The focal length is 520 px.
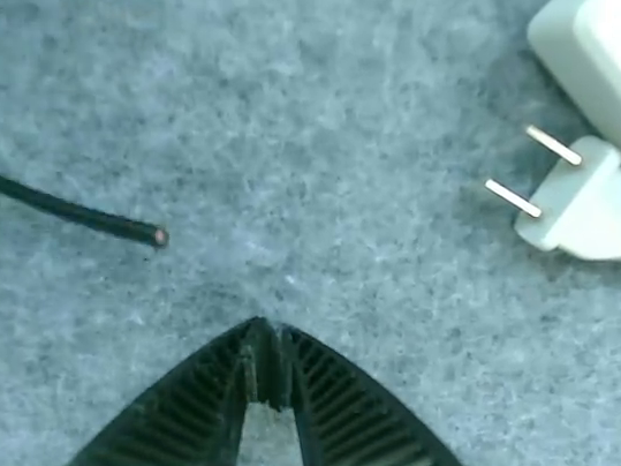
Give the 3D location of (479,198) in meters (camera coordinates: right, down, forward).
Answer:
(0.037, -0.007, 0.114)

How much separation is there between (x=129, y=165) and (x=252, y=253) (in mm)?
32

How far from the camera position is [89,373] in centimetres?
12.3

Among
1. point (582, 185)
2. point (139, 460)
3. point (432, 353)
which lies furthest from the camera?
point (432, 353)

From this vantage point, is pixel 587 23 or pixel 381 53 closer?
pixel 587 23

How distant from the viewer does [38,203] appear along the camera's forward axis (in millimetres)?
112

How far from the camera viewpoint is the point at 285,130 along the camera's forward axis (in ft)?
0.359

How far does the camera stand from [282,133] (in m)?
0.109

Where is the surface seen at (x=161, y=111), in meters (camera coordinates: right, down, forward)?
(-0.031, -0.025, 0.108)

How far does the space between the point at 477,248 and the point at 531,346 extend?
2.9cm

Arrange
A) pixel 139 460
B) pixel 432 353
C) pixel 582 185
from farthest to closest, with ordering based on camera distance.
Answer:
pixel 432 353
pixel 582 185
pixel 139 460

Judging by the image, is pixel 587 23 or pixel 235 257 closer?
pixel 587 23

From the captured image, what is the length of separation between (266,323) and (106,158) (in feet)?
0.164

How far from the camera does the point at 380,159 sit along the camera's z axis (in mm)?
111

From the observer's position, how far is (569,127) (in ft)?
0.366

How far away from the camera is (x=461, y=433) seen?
0.129 m

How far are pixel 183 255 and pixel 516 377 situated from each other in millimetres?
84

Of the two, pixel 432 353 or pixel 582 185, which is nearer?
pixel 582 185

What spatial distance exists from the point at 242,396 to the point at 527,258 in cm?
7.0

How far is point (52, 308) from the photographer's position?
0.119 meters

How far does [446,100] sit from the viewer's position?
10.9 cm

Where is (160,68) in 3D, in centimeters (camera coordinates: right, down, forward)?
(-3.0, -3.3, 10.6)
